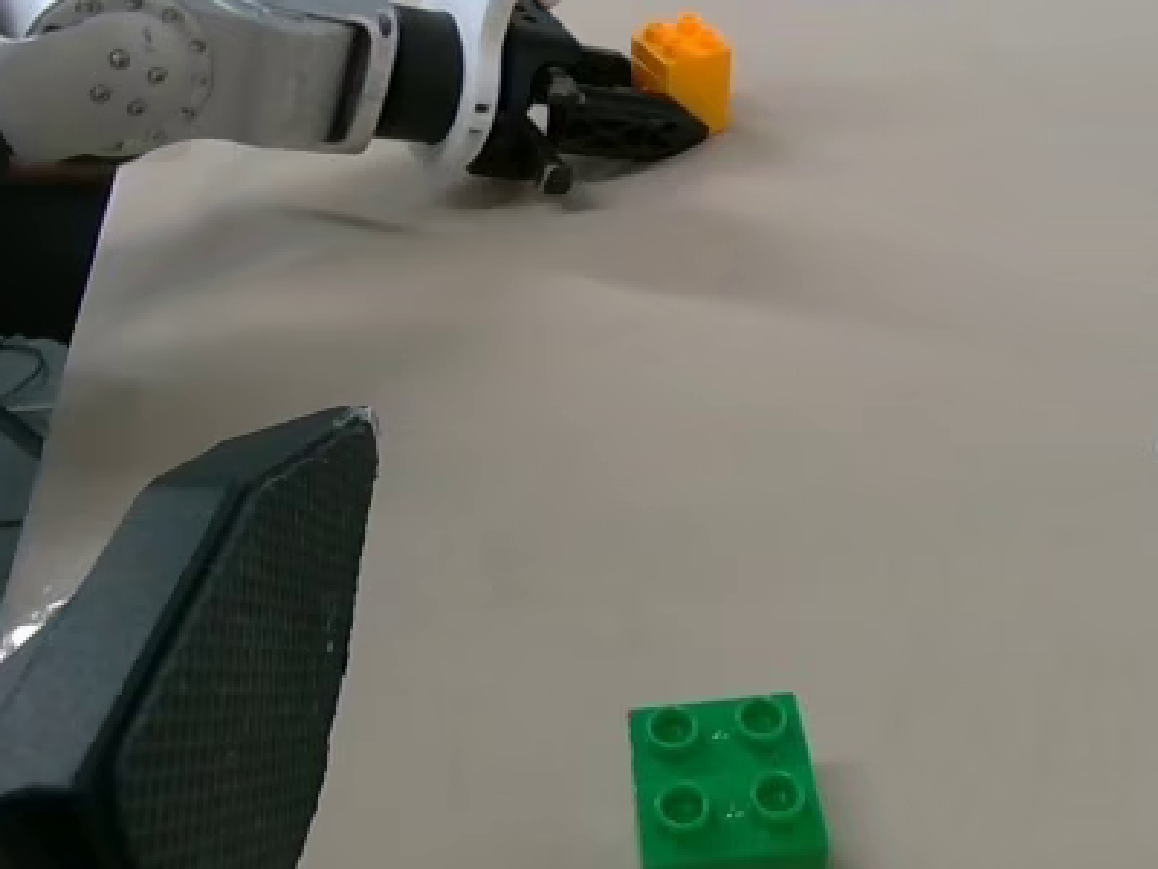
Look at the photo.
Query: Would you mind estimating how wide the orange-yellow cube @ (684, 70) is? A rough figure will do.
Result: roughly 4 cm
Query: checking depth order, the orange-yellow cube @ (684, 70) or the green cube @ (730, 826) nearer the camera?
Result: The green cube is in front.
